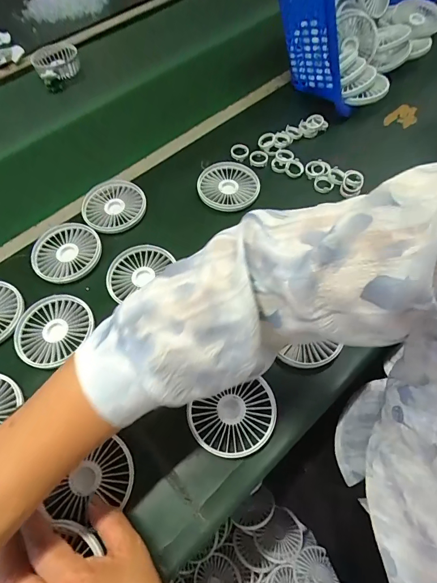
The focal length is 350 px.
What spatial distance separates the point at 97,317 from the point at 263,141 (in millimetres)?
360

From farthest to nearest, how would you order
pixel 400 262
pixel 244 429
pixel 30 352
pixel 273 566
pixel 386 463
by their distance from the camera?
1. pixel 273 566
2. pixel 30 352
3. pixel 244 429
4. pixel 386 463
5. pixel 400 262

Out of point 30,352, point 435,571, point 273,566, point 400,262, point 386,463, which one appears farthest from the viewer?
point 273,566

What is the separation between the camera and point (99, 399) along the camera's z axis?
0.222 m

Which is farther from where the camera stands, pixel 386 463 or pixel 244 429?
pixel 244 429

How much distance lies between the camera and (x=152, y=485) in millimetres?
333

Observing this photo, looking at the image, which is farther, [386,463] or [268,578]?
[268,578]

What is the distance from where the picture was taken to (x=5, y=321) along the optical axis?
0.411 metres

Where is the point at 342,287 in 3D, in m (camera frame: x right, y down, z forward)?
(0.071, -0.002, 0.202)

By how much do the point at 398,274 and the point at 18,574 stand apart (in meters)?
0.338

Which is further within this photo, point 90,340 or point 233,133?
point 233,133

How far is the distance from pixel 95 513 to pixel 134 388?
0.539 ft

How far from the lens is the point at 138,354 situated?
0.220 metres

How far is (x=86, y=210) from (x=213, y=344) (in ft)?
1.116

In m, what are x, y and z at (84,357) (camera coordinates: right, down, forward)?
(-0.089, 0.044, 0.231)

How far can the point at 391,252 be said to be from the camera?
0.615 ft

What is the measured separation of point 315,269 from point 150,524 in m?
0.281

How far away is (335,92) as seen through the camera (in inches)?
22.62

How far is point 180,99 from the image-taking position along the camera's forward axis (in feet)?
2.664

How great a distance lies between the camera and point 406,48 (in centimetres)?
69.7

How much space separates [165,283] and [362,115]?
563 millimetres

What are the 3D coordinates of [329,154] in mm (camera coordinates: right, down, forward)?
(201, -247, 634)

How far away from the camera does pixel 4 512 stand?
0.210 meters
